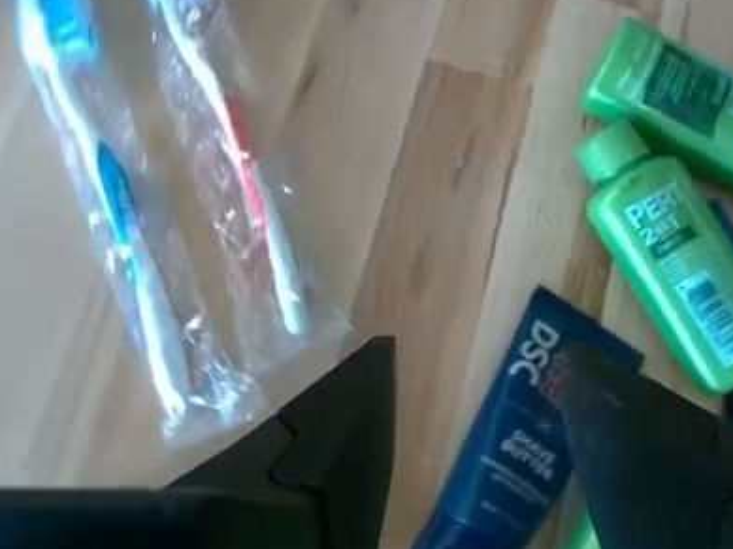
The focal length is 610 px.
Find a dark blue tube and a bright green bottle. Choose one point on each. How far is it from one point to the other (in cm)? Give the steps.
Dark blue tube: at (509, 474), depth ≈ 18.5 cm
Bright green bottle: at (718, 323), depth ≈ 19.9 cm
Offset across the image ≈ 8.3 cm
Depth offset = 19.9 - 18.5 = 1.4 cm
Total distance = √(offset across the image² + depth offset²) = √(8.3² + 1.4²) = 8.4 cm
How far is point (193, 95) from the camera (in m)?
0.217
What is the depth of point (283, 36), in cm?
23.2
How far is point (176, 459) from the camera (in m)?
0.197
